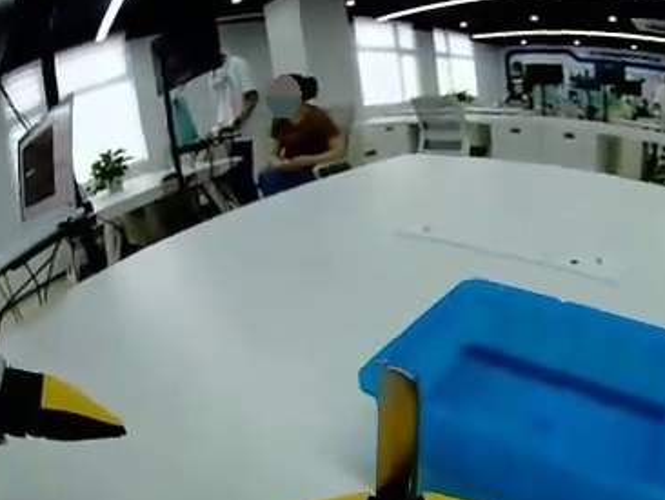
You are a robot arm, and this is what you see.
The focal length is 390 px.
In this photo, of pixel (91, 390) and pixel (536, 202), the one closer to the camera is pixel (91, 390).
Going straight from pixel (291, 302) to pixel (536, 202) covers 42 cm.
From pixel (128, 110) to pixel (411, 464) it is 415 cm.
